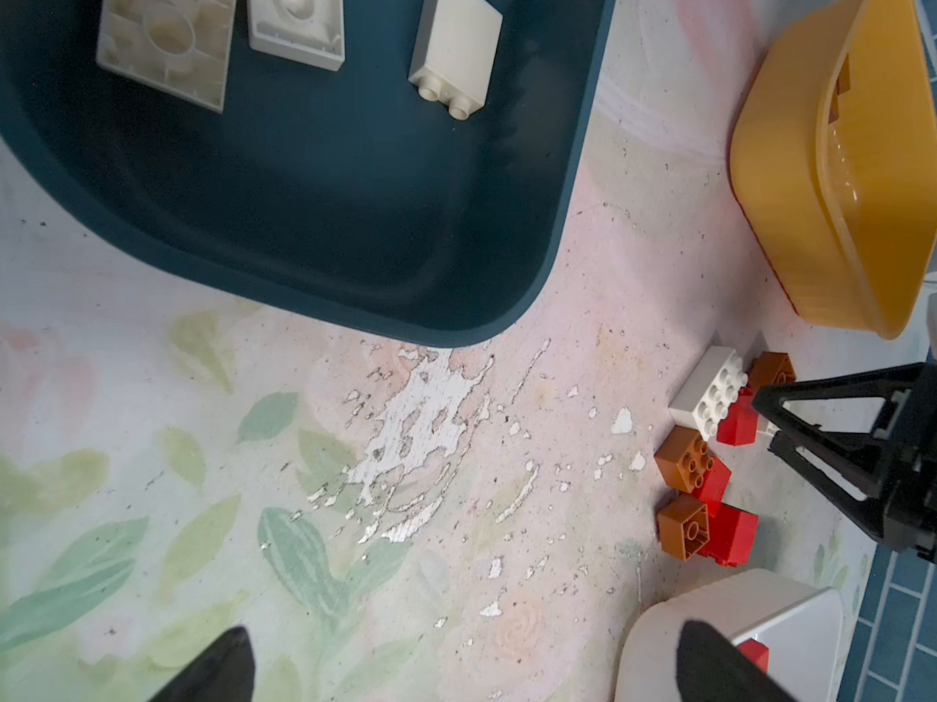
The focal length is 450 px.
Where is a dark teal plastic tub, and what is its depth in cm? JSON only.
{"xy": [380, 216], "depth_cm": 19.6}
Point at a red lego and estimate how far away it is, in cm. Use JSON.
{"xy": [734, 525], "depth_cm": 34.9}
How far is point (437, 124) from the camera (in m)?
0.206
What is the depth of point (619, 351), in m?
0.297
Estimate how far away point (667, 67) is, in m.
0.287
